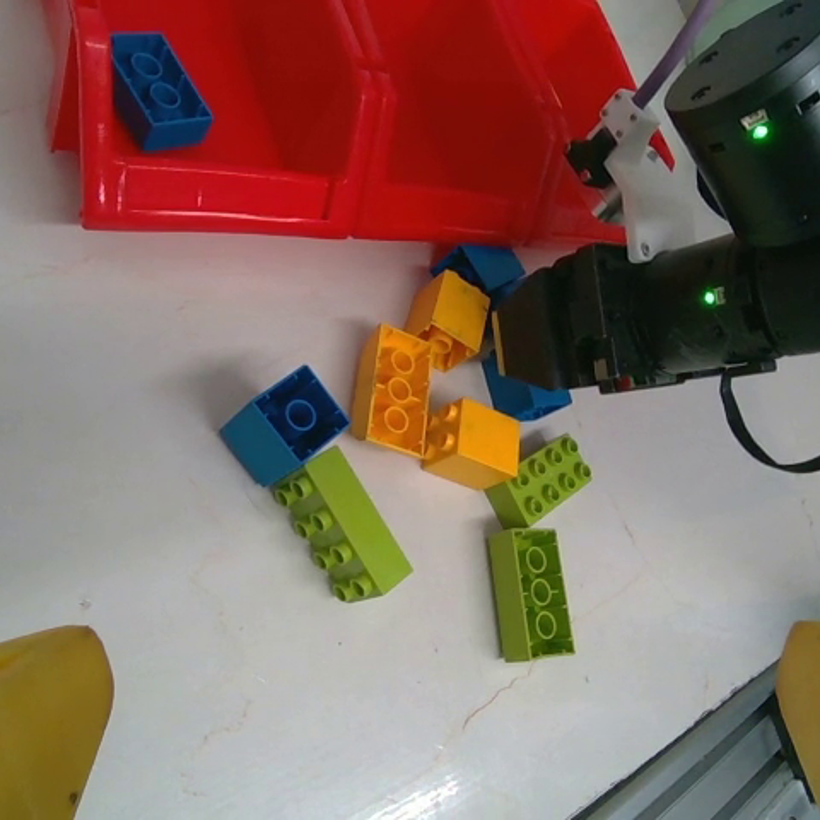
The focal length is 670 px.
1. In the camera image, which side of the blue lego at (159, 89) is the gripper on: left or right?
right
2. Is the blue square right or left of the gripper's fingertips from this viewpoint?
left
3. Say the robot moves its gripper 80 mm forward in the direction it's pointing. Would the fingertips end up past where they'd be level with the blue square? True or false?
false
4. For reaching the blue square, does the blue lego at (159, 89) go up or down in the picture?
down
